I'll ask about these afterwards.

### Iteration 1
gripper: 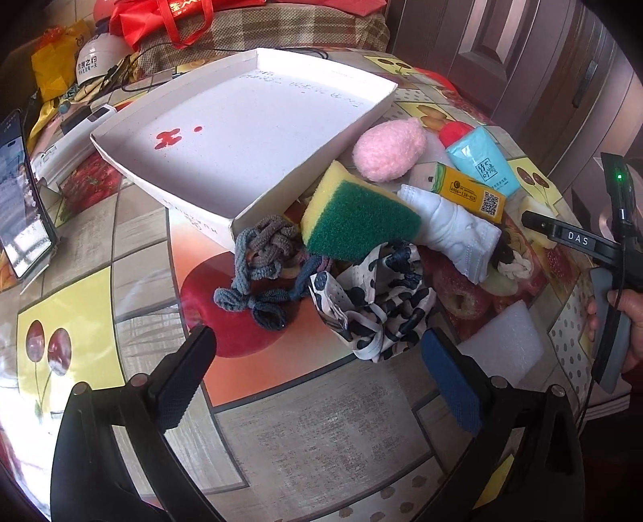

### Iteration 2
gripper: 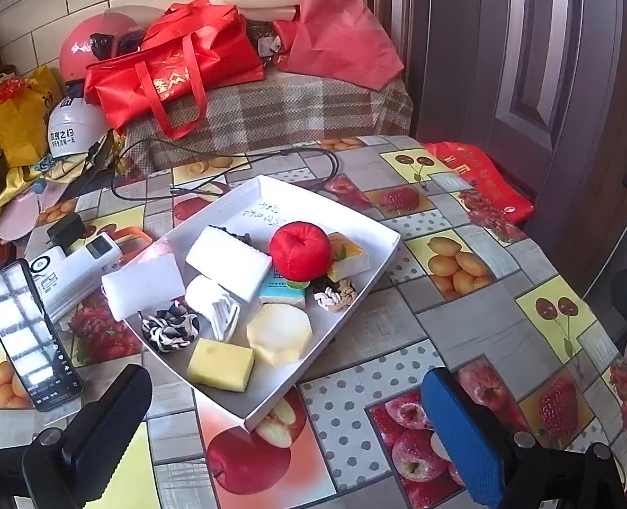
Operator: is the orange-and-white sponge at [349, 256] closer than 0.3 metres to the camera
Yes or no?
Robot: No.
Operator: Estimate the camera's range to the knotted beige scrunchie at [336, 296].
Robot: ~0.353 metres.
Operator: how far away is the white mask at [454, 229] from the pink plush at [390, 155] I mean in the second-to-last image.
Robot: ~0.074 metres.
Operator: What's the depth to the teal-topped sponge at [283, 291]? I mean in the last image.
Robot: ~0.356 metres.
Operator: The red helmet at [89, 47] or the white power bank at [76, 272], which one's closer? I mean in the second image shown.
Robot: The white power bank.
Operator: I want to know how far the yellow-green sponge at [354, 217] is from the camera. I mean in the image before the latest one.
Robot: ~0.116 metres.
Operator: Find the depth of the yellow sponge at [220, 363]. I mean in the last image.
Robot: ~0.290 metres.
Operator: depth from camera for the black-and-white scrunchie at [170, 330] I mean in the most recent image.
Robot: ~0.307 metres.
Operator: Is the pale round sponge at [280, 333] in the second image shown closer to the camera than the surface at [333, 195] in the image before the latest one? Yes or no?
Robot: No.
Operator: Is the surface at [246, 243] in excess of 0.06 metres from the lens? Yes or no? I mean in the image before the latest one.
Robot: Yes.
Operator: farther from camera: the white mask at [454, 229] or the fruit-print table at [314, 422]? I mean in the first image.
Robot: The white mask.
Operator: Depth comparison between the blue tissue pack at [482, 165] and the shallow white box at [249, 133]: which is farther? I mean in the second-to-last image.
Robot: The shallow white box.
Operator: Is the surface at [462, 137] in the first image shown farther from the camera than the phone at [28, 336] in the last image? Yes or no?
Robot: No.
